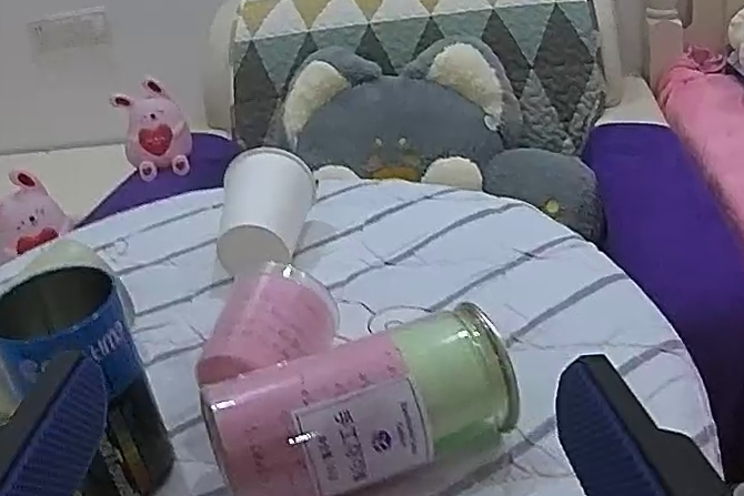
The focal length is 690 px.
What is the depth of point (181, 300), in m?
0.468
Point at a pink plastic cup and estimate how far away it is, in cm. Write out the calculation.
Position in the image: (281, 313)
Opposite edges: (214, 332), (331, 298)
Span in the image = √((331 − 214)² + (332 − 298)²) = 122 px
Real span ≈ 6.4 cm
Distance from the camera = focal length × real span ÷ span in the image = 690 × 6.4 ÷ 122 = 36.2 cm
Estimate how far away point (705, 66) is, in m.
1.116
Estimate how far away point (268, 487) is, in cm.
25.6
